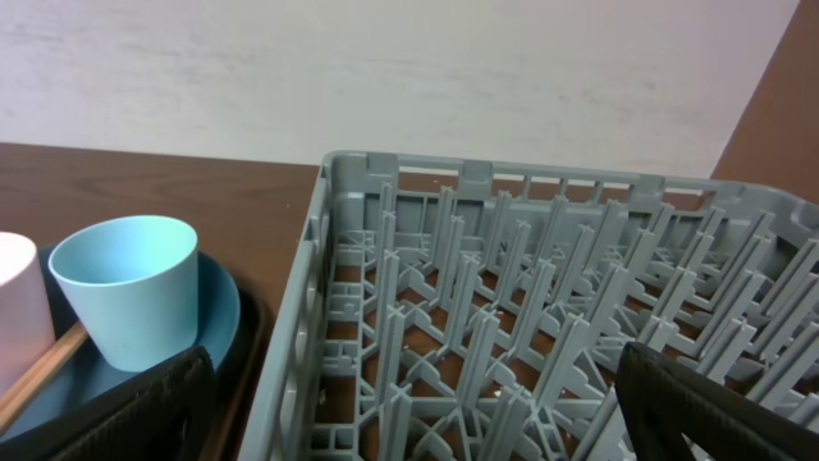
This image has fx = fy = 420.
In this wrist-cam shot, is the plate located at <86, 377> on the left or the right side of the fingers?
Should be left.
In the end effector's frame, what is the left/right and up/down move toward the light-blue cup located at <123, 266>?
Move the gripper 192 millimeters to the left and 68 millimeters down.
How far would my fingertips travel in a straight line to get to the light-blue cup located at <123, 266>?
Close to 264 millimeters.
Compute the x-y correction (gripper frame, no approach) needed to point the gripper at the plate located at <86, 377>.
To line the gripper up with the plate located at <86, 377> in its own frame, it should move 206 millimeters to the left and 125 millimeters down.
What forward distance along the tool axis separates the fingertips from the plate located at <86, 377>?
That'd be 127 millimeters.
